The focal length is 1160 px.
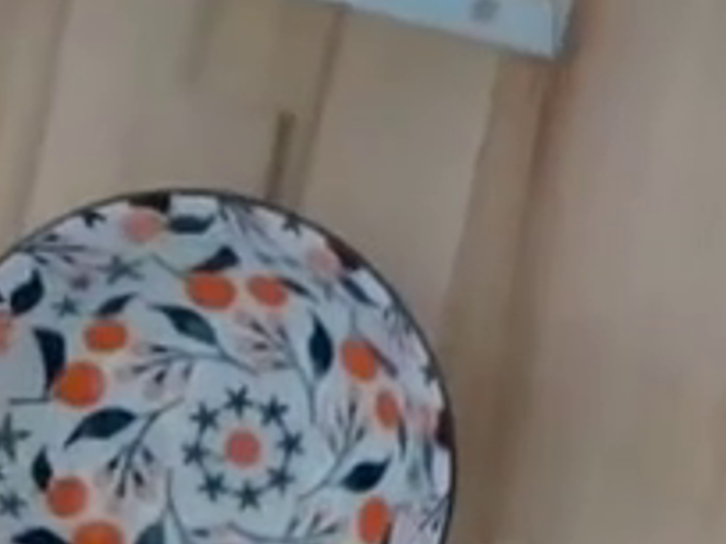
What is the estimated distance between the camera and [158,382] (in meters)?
0.31

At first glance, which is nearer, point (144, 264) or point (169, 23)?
point (144, 264)

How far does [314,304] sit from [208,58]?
0.08m

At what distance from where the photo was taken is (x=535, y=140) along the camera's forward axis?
30.9 centimetres

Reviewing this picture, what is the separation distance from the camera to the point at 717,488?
0.967 feet

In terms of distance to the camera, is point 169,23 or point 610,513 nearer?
point 610,513

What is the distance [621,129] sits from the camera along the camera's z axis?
0.30 m

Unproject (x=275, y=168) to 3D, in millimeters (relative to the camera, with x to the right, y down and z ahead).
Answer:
(-21, -27, 320)

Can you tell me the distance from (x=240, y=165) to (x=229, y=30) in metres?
0.04

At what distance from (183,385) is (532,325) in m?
0.09

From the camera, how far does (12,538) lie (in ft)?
0.94

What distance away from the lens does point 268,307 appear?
300mm

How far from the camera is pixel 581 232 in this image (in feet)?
1.00

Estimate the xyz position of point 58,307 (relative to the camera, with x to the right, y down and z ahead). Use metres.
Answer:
(-0.069, 0.009, 0.288)

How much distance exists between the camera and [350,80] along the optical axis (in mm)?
318

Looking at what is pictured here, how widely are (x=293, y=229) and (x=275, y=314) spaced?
0.04 meters

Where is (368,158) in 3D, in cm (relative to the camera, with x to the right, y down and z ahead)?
(0.3, -3.0, 31.6)

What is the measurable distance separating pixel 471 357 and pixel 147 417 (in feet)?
0.28

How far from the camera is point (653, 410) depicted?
0.981 feet

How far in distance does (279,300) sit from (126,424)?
5.3 cm

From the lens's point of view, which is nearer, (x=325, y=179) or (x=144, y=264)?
(x=144, y=264)
